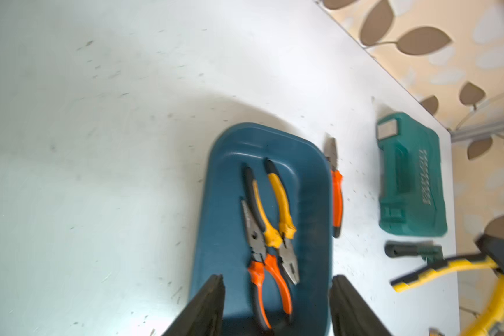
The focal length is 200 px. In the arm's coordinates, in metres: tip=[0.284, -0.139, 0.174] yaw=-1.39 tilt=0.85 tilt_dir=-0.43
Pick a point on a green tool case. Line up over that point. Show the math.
Green tool case: at (411, 181)
Spot straight below the gripper: (203, 244)
Gap right in the image: about 0.387 m
Gap up in the image: about 0.092 m
Image right, in the arm's axes = (cos(yaw), sin(yaw)) = (cos(-1.39), sin(-1.39)) = (0.180, -0.984)
Image up, in the arm's axes = (-sin(yaw), cos(yaw)) = (0.984, 0.180)
Move = gap right * image right + gap up * image up = 0.387 * (0.180, -0.984) + 0.092 * (0.984, 0.180) = (0.160, -0.364) m
Target = tip + move = (0.284, -0.139) + (0.160, -0.364) = (0.444, -0.503) m
Distance to move = sqrt(0.160^2 + (-0.364)^2) = 0.398 m
Lined up before the move (within 0.02 m)? 0.398 >= 0.02, so no
